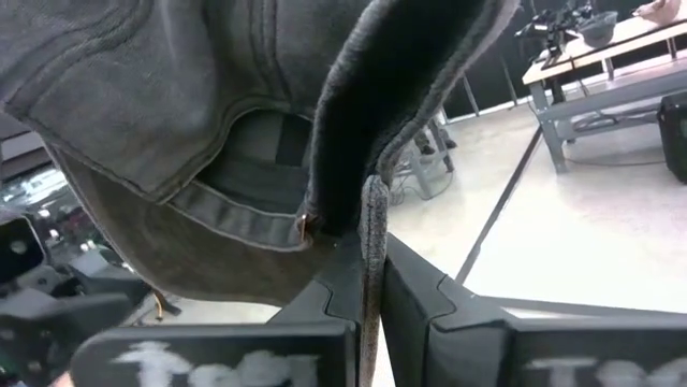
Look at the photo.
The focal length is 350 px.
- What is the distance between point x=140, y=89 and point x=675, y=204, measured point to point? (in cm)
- approx 257.6 cm
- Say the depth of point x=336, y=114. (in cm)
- 10.9 cm, roughly.
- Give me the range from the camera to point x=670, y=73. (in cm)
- I'd say 200.7 cm.
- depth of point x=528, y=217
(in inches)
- About 95.5 in from the camera.
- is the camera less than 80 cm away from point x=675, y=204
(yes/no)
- No.
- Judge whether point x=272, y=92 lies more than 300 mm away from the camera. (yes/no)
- No.
